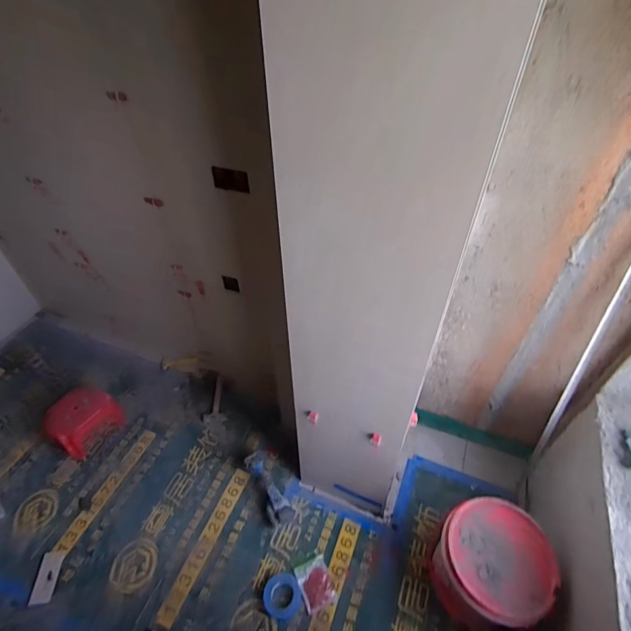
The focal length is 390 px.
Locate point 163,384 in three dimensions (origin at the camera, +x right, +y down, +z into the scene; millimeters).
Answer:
(-728, 332, 1858)

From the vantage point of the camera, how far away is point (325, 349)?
95.5cm

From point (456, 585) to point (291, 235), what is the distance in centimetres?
105.5

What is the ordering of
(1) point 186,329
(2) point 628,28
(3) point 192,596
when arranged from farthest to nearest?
(1) point 186,329
(3) point 192,596
(2) point 628,28

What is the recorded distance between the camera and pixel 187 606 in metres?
1.267

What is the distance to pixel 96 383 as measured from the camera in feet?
5.982

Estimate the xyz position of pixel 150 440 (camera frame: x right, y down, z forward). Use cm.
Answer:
(-70.2, 53.4, 164.9)

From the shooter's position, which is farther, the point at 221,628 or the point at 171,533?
the point at 171,533

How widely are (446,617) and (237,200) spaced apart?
60.31 inches

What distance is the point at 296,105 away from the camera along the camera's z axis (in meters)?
0.586

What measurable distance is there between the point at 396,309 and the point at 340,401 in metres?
0.392

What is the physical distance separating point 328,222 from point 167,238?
0.990 meters

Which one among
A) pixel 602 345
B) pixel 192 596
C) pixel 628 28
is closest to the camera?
pixel 628 28

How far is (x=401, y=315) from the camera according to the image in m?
0.781

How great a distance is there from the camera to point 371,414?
105.2cm

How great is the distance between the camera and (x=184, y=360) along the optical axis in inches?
74.37

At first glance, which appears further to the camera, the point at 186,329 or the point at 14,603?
the point at 186,329

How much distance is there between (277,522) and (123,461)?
0.672m

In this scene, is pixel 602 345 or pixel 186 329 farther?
pixel 186 329

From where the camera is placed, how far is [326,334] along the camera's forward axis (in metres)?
0.915

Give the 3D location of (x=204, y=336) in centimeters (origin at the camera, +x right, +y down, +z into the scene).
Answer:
(-50.9, 9.8, 177.4)

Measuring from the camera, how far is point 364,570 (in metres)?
1.353

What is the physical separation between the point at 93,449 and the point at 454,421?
1522mm
